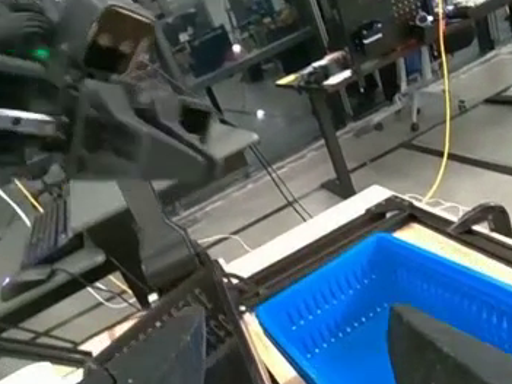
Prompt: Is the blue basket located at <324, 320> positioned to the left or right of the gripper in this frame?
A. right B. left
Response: A

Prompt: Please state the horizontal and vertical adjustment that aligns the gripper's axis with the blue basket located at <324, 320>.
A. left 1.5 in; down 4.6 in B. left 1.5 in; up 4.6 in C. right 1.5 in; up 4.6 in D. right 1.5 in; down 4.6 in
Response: D

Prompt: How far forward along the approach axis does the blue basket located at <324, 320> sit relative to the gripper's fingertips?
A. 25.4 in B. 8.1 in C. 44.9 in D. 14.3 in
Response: B

